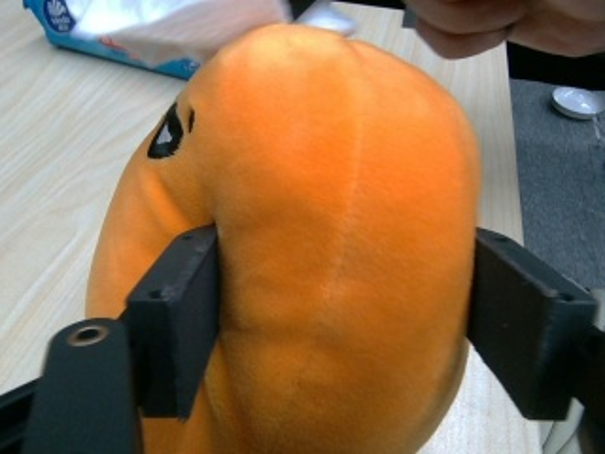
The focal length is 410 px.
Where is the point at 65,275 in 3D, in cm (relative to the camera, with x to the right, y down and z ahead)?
(-11.4, 2.3, 19.6)

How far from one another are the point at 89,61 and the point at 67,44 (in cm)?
2.1

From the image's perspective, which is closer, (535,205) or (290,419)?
(290,419)

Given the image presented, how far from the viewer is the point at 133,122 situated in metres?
0.276

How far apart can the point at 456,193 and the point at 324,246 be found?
29 mm

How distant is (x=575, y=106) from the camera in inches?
52.47

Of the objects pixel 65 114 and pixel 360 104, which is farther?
pixel 65 114

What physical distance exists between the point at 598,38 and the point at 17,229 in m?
0.300

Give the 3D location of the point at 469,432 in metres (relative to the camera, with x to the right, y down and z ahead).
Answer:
(0.063, 0.078, 0.154)

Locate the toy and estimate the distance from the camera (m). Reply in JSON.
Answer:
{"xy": [328, 237], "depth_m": 0.072}

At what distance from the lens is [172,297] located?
0.206 ft

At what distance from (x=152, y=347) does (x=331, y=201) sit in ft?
0.124

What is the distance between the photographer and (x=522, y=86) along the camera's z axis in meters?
1.468

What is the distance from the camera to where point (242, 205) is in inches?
3.04

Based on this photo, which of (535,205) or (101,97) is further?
(535,205)

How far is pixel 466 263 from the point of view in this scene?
0.082m

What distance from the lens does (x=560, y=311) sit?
2.57 inches

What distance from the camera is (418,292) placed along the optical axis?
0.075 metres
